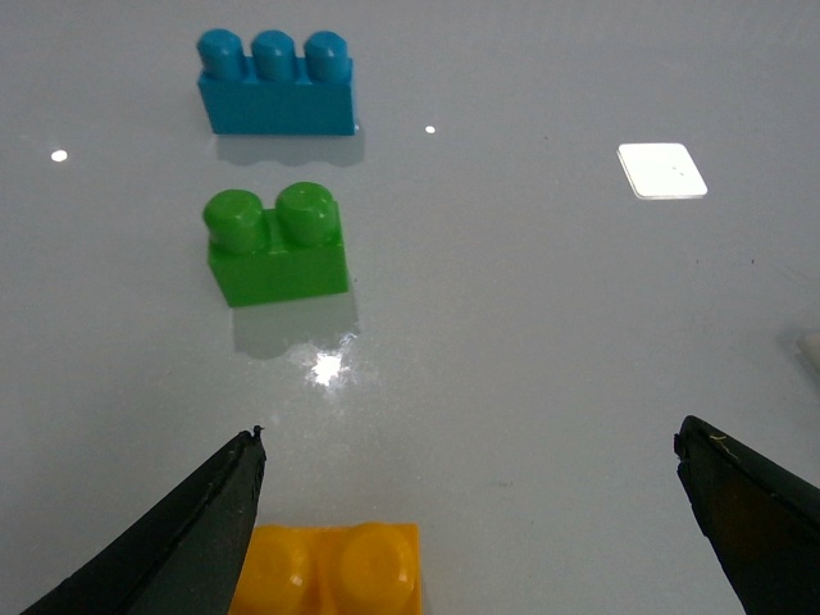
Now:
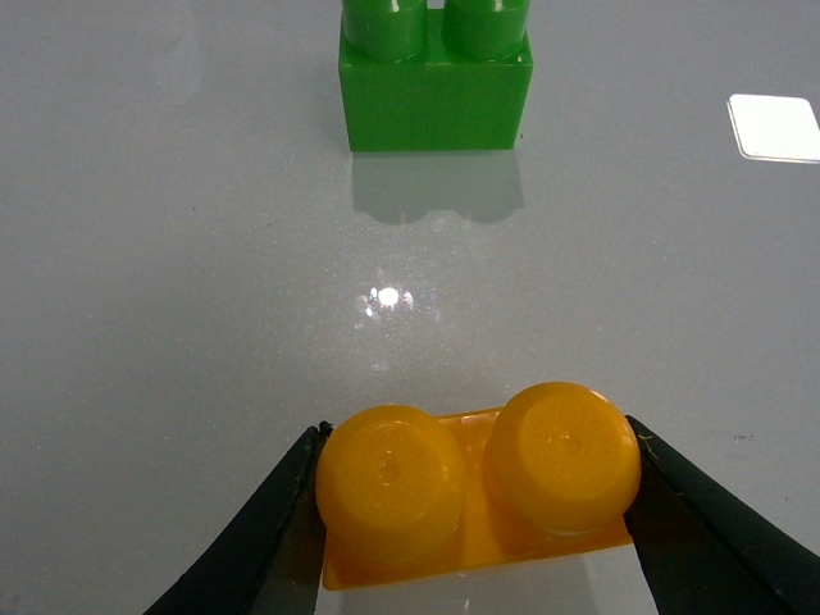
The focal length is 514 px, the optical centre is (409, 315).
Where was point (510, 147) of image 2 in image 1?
[346, 291]
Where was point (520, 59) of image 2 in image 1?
[336, 241]
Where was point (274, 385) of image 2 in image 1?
hidden
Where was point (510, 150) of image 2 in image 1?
[346, 292]
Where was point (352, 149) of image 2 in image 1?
[231, 306]
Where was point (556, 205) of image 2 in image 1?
[381, 330]
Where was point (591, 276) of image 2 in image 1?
[405, 381]
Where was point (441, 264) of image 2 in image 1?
[298, 385]
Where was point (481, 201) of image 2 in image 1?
[326, 333]
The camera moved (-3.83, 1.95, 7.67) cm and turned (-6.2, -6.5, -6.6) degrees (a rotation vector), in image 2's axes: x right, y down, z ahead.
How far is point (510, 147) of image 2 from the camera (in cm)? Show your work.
Same point in image 1: (346, 291)
Lens distortion: small
Corrected for the turn = (346, 291) rotated by (6.2, 6.5, 6.6) degrees = (411, 231)
Disparity in x = 411 − 510 = -99 px
Pixels from centre = 411 − 409 = 2 px
Depth = (focal length × move right − pixels from centre × move ahead) / disparity = (514 × (-3.83) − 2 × 7.67) / (-99) = (-1968.62 − 15.34) / (-99) = -1983.96 / (-99) = 20.0 cm
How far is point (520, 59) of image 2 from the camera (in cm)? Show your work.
Same point in image 1: (336, 241)
Lens distortion: small
Corrected for the turn = (336, 241) rotated by (6.2, 6.5, 6.6) degrees = (406, 179)
Disparity in y = 179 − 59 = 120 px
Pixels from centre = 179 − 315 = -136 px
Depth = (focal length × move down − pixels from centre × move ahead) / disparity = (514 × 1.95 − (-136) × 7.67) / 120 = (1002.3 − (-1043.12)) / 120 = 2045.42 / 120 = 17.0 cm
